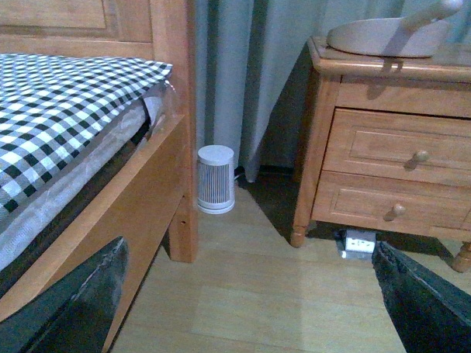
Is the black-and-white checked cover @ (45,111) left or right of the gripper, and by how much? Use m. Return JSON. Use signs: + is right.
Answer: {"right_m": -0.174}
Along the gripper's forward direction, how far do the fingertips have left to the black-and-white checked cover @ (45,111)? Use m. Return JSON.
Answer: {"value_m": 0.207}
